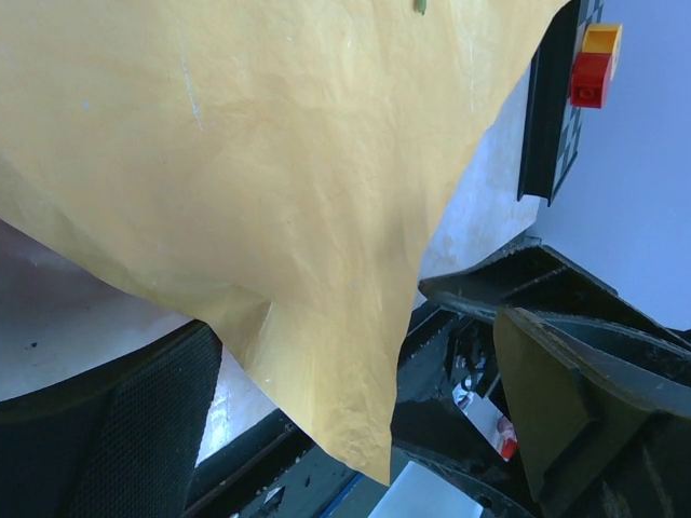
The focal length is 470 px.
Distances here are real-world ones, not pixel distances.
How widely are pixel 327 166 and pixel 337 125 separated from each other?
0.021m

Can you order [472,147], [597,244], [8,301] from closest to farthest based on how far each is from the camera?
[8,301] < [472,147] < [597,244]

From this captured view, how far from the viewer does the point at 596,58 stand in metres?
0.463

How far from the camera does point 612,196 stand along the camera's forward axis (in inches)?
27.39

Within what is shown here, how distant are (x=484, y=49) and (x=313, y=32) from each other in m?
0.176

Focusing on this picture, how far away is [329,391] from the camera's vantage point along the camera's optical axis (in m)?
0.198

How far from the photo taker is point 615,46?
18.57 inches

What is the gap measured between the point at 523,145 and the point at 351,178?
1.180ft

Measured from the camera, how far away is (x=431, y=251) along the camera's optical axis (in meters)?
0.355

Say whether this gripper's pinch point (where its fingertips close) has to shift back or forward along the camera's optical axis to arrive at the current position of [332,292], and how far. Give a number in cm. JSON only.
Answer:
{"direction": "forward", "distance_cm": 5.7}

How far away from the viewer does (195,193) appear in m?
0.153

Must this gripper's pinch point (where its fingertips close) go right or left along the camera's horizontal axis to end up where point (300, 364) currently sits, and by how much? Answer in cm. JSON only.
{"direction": "left", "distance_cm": 2.4}

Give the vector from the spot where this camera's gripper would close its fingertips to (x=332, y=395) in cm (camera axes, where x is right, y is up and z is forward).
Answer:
(-1.2, -3.9, 5.0)

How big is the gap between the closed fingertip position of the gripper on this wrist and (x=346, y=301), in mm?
67

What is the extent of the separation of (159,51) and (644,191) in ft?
2.407

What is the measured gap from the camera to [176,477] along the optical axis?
0.112 meters

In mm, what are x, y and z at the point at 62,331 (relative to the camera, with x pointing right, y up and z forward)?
(-78, -20, 131)

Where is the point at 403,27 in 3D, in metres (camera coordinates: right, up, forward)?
(0.030, 0.122, 0.243)

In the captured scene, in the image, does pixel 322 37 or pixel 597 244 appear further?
pixel 597 244

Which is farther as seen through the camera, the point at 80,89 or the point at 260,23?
the point at 260,23

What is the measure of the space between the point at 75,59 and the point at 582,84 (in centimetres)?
49.2

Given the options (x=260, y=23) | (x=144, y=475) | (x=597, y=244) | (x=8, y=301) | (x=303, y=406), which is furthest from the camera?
(x=597, y=244)

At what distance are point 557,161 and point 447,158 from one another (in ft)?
0.843

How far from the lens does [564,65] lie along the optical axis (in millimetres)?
457

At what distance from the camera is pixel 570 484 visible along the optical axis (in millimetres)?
99

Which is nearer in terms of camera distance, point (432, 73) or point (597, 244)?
point (432, 73)

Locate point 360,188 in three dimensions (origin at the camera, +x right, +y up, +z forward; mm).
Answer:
(8, 36, 235)
